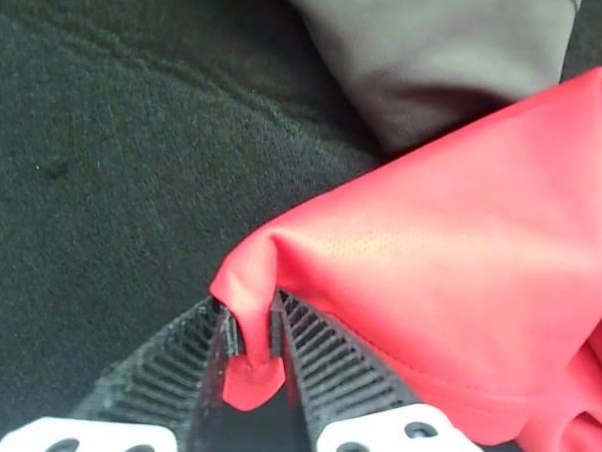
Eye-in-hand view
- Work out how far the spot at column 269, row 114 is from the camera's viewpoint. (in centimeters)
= 22.1
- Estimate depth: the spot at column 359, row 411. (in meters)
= 0.082
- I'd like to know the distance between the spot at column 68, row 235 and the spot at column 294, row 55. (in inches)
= 5.8
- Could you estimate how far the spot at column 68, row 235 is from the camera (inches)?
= 9.2
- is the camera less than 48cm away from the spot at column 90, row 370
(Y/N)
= Y
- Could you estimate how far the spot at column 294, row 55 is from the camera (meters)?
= 0.219
